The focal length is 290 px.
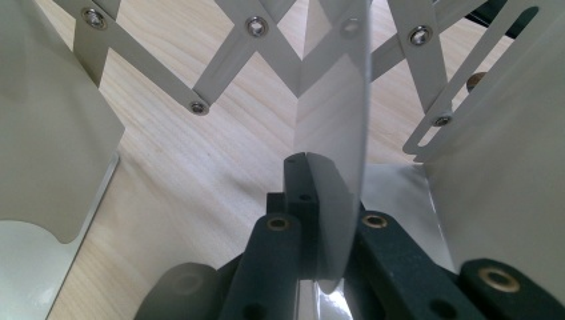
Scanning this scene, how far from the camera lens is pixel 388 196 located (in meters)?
0.192

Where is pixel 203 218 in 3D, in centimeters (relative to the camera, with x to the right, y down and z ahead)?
(-4.9, 3.6, 18.0)

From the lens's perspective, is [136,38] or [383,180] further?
[136,38]

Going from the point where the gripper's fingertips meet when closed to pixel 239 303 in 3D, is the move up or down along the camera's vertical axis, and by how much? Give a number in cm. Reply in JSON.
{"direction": "down", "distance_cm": 1.8}

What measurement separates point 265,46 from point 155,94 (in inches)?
5.57

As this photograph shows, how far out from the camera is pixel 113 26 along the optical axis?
0.120m

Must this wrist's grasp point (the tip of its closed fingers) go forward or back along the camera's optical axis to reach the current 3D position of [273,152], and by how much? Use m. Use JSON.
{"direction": "forward", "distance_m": 0.094}

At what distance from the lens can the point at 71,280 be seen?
160 millimetres

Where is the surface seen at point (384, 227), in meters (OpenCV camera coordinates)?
(0.025, 0.017, 0.070)

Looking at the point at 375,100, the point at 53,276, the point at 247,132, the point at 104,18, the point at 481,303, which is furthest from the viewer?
the point at 375,100

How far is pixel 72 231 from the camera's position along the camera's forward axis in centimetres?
14.9

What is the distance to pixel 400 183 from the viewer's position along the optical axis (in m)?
0.197

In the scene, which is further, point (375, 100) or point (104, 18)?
point (375, 100)

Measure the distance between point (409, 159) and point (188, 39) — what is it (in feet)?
0.711

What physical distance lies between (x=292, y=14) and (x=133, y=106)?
0.177m

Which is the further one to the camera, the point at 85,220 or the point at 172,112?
the point at 172,112

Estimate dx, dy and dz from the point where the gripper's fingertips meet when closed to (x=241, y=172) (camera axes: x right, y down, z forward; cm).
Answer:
(-3.6, 0.2, 8.5)

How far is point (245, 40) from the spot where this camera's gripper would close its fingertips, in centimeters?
6.2

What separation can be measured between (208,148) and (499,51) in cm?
28.2

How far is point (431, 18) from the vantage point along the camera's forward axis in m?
0.109

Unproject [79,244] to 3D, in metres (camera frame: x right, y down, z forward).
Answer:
(-0.119, 0.050, 0.169)

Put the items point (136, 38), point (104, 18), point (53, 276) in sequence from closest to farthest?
1. point (104, 18)
2. point (53, 276)
3. point (136, 38)

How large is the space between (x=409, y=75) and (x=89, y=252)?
271 millimetres

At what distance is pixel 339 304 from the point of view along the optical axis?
15.5cm

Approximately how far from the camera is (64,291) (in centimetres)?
15.7

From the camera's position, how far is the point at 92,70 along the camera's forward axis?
0.141 m
